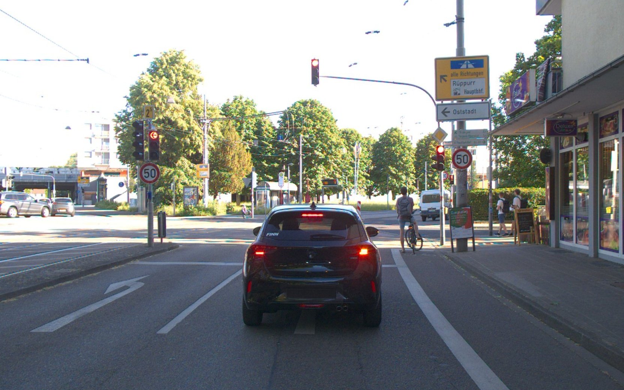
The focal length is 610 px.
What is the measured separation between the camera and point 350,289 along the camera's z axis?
270 inches

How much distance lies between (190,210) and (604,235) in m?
46.4

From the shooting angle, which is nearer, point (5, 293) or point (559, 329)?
point (559, 329)

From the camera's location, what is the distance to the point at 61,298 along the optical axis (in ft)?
30.6

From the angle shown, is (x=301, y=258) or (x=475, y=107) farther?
(x=475, y=107)

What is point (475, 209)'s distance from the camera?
36.6 metres

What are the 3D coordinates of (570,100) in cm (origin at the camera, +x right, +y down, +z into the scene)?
(514, -179, 1188)

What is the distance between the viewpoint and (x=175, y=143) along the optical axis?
194 feet

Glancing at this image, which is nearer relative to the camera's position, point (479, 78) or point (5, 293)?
point (5, 293)

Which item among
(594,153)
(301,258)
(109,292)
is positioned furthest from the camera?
(594,153)

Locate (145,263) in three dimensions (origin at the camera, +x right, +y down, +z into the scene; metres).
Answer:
(-3.90, 1.52, 14.37)

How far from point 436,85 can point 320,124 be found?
5768 cm

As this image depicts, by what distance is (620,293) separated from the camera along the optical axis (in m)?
8.50

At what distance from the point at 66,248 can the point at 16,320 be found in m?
11.5

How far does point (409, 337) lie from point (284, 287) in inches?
60.1

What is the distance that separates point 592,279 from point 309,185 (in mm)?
65995

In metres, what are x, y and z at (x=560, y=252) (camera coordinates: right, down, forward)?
(6.10, 1.36, 14.62)

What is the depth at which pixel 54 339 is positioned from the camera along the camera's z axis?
663cm

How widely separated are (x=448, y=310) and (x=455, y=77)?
10.5 m

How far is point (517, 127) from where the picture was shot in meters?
16.8

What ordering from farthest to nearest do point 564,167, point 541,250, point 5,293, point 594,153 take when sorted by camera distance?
point 564,167 > point 541,250 > point 594,153 > point 5,293

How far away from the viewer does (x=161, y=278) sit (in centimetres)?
1159

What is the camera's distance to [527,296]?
8829 millimetres
